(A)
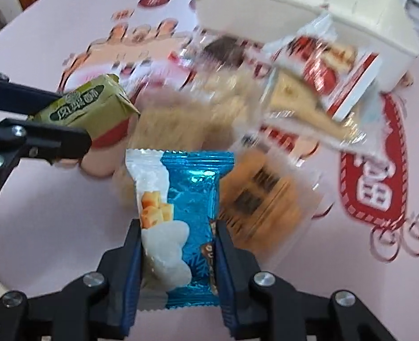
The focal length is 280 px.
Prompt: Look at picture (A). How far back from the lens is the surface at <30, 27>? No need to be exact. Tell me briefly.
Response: About 381 mm from the camera.

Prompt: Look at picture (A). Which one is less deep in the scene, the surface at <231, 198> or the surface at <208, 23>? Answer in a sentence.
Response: The surface at <231, 198> is in front.

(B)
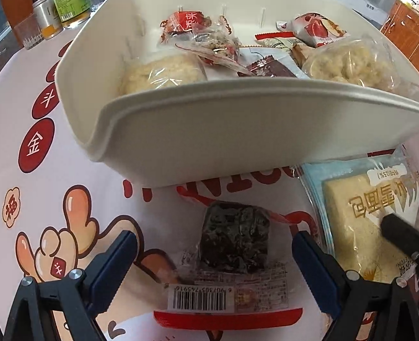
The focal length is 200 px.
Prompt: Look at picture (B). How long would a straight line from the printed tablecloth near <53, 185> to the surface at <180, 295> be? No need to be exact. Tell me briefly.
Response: Somewhere around 131 mm.

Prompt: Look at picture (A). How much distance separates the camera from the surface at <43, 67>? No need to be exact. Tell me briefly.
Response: 321 mm.

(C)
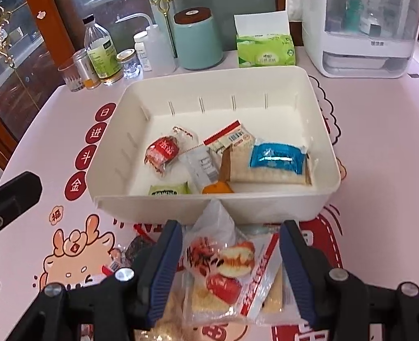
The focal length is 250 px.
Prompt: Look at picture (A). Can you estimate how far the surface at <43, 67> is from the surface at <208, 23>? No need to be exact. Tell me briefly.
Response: 247 mm

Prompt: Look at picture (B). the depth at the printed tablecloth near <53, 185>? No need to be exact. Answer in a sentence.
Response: The camera is 126 mm from the printed tablecloth near <53, 185>.

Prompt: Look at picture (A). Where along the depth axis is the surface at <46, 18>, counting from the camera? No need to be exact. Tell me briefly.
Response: Looks like 394 mm.

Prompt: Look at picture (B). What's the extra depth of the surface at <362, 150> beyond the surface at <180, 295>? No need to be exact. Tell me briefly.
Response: About 32 mm.

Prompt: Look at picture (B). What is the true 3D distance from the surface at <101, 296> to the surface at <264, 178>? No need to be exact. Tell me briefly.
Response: ~122 mm

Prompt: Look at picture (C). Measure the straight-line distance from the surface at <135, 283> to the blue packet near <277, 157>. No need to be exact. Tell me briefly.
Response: Looks like 279 mm.

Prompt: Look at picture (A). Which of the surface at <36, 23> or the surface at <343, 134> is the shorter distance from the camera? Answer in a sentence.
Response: Pretty sure it's the surface at <343, 134>.

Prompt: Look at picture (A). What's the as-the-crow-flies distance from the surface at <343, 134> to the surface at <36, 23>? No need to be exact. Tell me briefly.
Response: Straight line: 538 mm.

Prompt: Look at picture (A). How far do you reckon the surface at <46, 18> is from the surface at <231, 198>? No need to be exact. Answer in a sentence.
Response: It's about 491 mm.

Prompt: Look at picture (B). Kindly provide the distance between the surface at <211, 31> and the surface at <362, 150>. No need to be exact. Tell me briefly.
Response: About 172 mm apart.

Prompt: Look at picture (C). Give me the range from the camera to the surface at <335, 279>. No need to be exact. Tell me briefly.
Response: Looks like 71 mm.

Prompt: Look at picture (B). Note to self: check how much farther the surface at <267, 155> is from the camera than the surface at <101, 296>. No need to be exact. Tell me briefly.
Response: Something like 48 mm.

